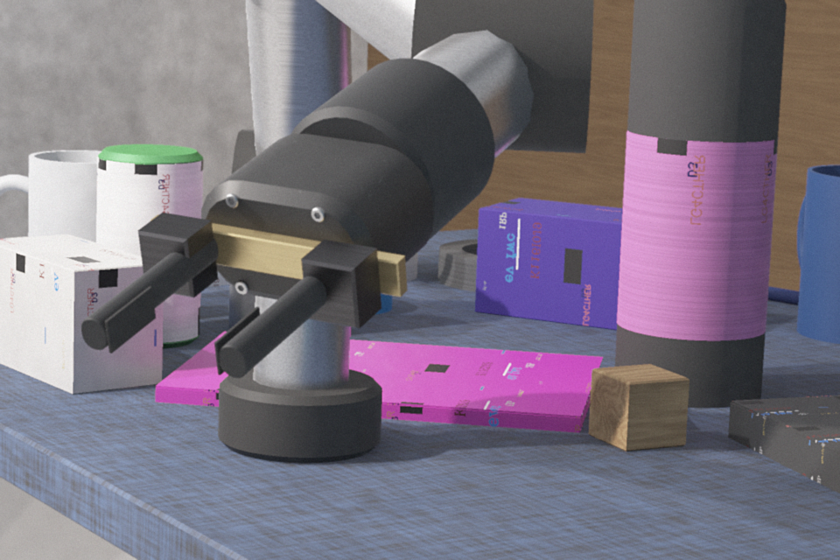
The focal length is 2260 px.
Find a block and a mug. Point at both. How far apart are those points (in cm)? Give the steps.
Block: at (639, 407), depth ~ 120.1 cm
Mug: at (820, 255), depth ~ 151.8 cm
Difference across the image ~ 17.4 cm
Depth difference = 151.8 - 120.1 = 31.7 cm
Distance = sqrt(difference across the image**2 + depth difference**2) = sqrt(17.4**2 + 31.7**2) = 36.2 cm
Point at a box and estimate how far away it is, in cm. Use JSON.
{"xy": [549, 262], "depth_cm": 154.7}
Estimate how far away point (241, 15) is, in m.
5.44
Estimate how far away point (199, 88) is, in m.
5.39
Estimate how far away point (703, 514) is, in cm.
108.9
